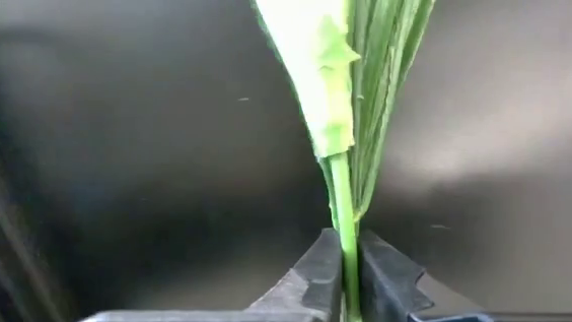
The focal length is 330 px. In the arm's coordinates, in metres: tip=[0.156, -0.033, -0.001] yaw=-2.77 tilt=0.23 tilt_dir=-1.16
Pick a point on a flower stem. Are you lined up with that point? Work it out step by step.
Flower stem: pixel (341, 203)
Spot straight below the gripper: (346, 234)
Gap right in the picture: about -0.004 m
Gap up in the picture: about 0.018 m
Picture right, in the arm's axes = (cos(yaw), sin(yaw)) = (cos(-2.77), sin(-2.77)) = (-0.932, -0.363)
Picture up, in the arm's axes = (-sin(yaw), cos(yaw)) = (0.363, -0.932)
Move = gap right * picture right + gap up * picture up = -0.004 * (-0.932, -0.363) + 0.018 * (0.363, -0.932) = (0.010, -0.015) m
Target = tip + move = (0.156, -0.033) + (0.010, -0.015) = (0.166, -0.048) m
Distance to move = sqrt(0.010^2 + (-0.015)^2) = 0.018 m
Lined up (within 0.02 m)? 0.018 < 0.02, so yes
